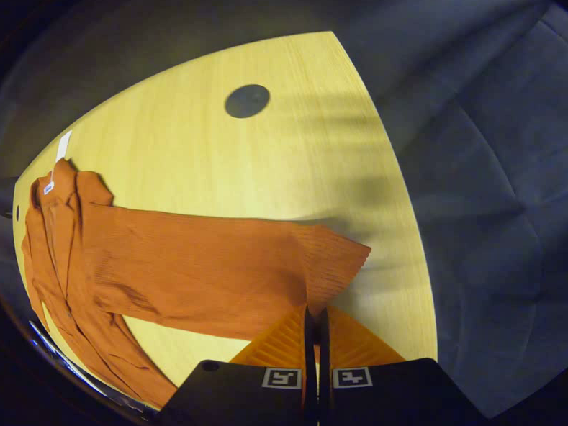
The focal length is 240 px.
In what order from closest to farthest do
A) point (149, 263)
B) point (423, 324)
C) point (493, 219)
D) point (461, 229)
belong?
point (423, 324) → point (149, 263) → point (493, 219) → point (461, 229)

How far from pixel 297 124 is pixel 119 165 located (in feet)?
0.784

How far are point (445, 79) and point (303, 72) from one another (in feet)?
1.133

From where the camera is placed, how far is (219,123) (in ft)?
0.752

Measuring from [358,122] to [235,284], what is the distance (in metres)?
0.208

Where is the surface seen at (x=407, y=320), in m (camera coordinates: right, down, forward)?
(0.107, 0.113, 0.167)

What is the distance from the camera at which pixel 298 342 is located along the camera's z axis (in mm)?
96

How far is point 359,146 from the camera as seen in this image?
0.660ft

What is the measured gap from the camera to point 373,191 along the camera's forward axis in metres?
0.192

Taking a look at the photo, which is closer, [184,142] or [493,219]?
[184,142]

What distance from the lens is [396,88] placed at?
408mm

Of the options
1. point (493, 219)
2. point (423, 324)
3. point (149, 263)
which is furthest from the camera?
point (493, 219)

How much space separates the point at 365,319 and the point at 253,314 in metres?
0.096

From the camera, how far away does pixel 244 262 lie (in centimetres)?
19.5

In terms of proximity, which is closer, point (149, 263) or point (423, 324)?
point (423, 324)

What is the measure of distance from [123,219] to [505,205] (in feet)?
2.023

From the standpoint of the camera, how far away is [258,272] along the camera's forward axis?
7.59 inches

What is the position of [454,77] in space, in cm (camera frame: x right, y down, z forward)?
(33.6, -31.5, 29.7)

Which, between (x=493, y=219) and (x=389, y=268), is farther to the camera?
(x=493, y=219)

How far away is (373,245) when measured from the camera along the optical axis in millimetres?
184

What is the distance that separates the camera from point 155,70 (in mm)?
285

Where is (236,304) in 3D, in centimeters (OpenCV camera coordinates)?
(-4.4, 9.1, 19.0)

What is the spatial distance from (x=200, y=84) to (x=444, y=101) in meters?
0.476
